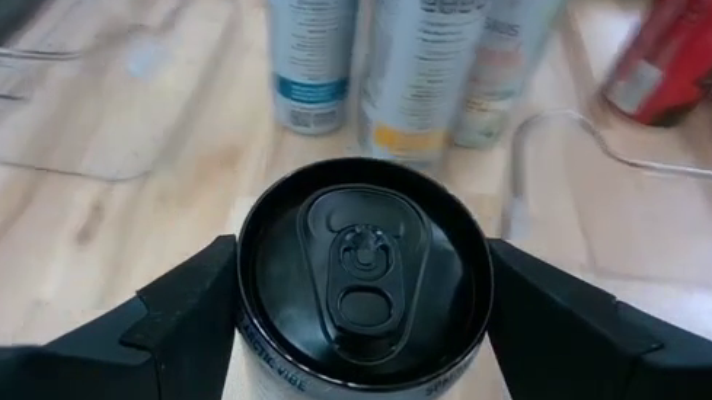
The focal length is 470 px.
Roughly how far is the surface at x=683, y=166 from the surface at x=484, y=205 in the actual scene (millimetres)? Number only.

161

Not the pixel distance, the real one: how far is the surface at x=520, y=128 from the surface at x=42, y=185 (millimetres)? Number only.

335

What's the depth to the surface at x=168, y=394 (millimetres)? Number only.

65

Is the surface at x=641, y=120 nearer to the camera than the surface at x=42, y=185, or the other way round?

surface at x=42, y=185

